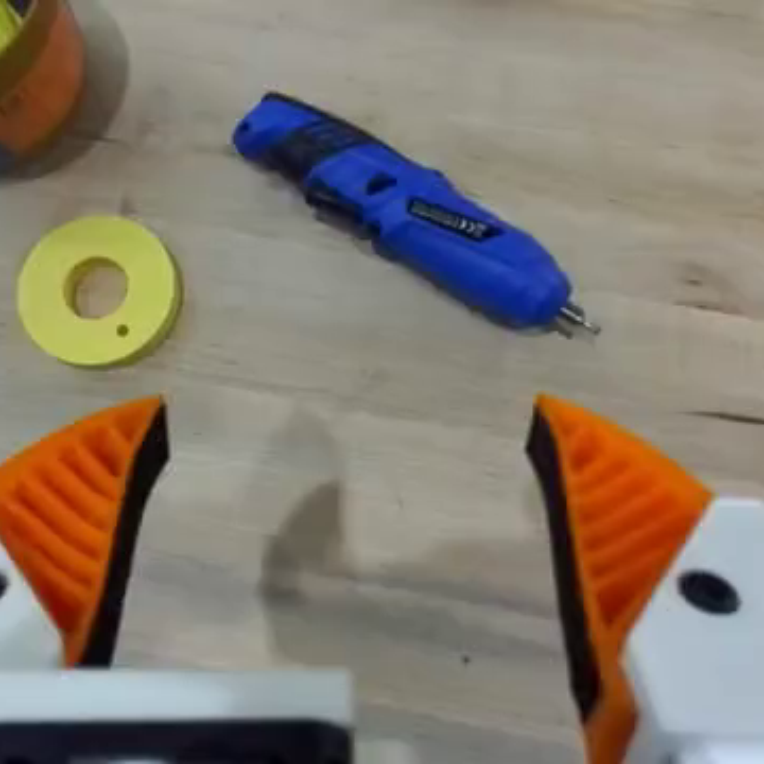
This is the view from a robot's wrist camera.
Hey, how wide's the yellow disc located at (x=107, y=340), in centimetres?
Around 9.1cm.
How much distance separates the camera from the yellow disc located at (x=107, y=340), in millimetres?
Around 428mm.
